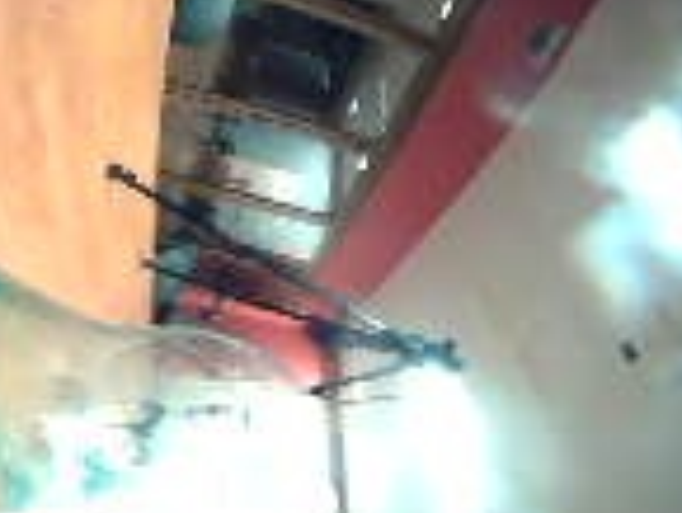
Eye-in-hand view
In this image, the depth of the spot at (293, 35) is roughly 384.7cm.
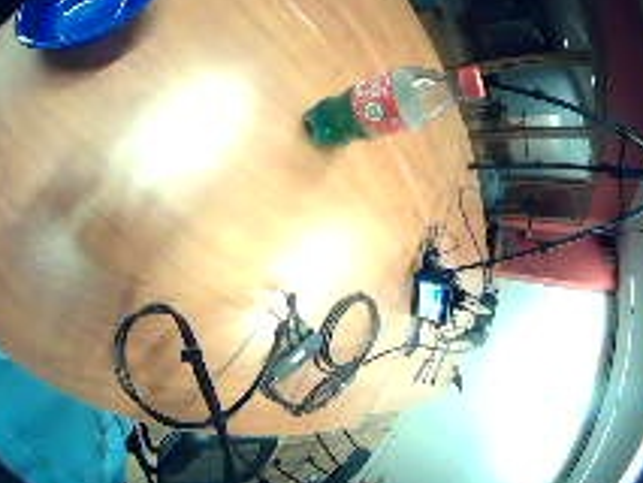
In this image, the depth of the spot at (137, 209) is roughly 17.6cm.
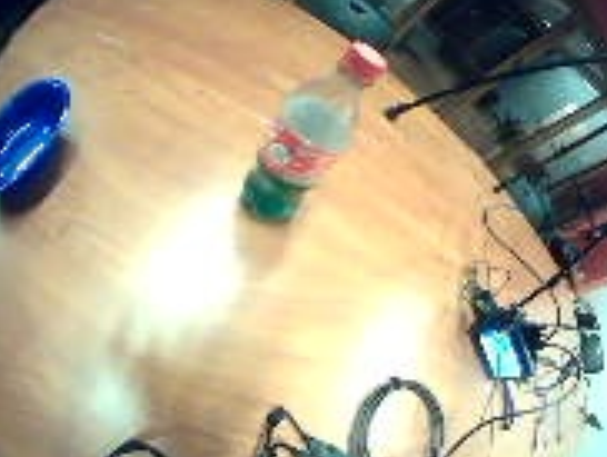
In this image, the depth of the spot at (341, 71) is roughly 17.5cm.
